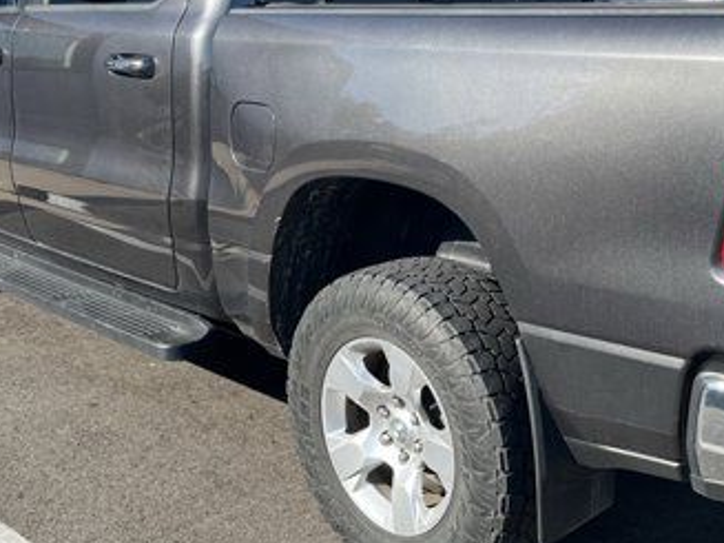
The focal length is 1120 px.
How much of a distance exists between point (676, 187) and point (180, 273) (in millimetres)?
1803

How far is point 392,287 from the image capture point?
110 inches

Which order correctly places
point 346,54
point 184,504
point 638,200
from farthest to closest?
point 184,504, point 346,54, point 638,200

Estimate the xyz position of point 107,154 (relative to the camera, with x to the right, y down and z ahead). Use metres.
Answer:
(-0.81, -0.38, 3.65)

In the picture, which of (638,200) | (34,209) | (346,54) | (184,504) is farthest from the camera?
(34,209)

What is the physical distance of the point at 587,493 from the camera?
8.99 feet

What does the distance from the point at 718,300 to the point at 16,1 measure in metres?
3.03

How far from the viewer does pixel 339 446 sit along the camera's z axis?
3057 mm

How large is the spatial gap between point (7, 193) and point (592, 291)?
2690mm

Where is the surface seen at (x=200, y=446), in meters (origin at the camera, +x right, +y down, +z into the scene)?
(-0.55, 0.59, 3.94)

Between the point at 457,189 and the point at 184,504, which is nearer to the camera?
the point at 457,189

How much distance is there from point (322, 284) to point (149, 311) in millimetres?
729

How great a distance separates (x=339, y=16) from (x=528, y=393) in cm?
111

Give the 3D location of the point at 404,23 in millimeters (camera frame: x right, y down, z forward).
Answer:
(104, -618, 2758)

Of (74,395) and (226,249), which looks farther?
(74,395)

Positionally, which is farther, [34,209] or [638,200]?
[34,209]

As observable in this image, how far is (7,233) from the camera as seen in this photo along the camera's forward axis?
456cm

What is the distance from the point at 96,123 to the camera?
145 inches

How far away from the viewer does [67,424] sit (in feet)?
13.7

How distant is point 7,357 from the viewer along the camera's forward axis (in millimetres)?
4875

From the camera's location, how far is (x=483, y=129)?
8.28 ft

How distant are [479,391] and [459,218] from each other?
0.45 metres

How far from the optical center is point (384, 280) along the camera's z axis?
2.83 metres
